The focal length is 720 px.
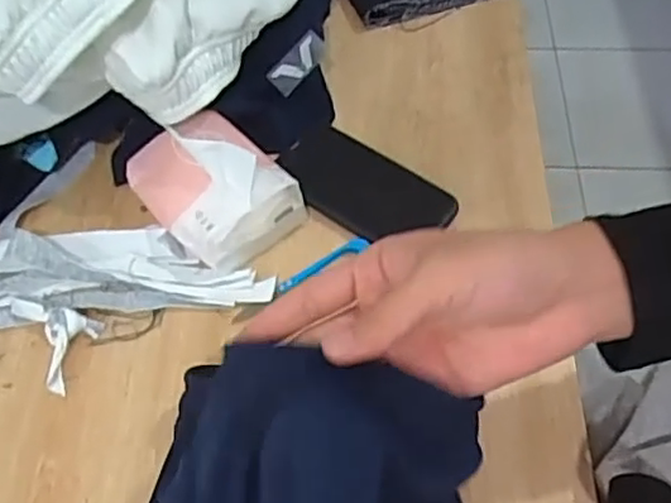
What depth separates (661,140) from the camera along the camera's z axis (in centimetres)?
177.4

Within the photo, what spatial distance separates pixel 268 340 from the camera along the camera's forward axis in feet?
1.248

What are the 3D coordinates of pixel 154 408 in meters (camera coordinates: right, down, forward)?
(-0.127, 0.111, 0.501)

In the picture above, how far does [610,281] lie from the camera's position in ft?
1.204

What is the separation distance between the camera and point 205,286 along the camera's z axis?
55.6 centimetres

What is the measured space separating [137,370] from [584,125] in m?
1.548

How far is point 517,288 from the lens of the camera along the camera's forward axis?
13.47 inches

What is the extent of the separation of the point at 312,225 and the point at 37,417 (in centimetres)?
25.8

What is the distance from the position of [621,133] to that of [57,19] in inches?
62.79

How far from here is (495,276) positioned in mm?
338

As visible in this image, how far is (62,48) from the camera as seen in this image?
480 mm

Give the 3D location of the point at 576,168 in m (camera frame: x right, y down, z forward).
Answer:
(0.561, -0.193, 1.692)

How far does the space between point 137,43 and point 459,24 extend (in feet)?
1.151

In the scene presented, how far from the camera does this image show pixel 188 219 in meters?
0.550

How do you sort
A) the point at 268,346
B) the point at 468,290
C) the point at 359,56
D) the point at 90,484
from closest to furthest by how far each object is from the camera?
1. the point at 468,290
2. the point at 268,346
3. the point at 90,484
4. the point at 359,56

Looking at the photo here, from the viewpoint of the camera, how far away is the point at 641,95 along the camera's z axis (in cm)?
184.0

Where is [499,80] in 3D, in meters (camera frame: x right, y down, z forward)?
(0.153, -0.159, 0.674)

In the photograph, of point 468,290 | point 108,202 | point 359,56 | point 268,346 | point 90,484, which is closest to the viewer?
point 468,290

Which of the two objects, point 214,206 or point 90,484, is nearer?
point 90,484

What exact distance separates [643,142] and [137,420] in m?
1.602

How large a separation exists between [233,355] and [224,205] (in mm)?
188

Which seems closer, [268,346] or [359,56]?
[268,346]

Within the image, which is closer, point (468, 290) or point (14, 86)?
point (468, 290)
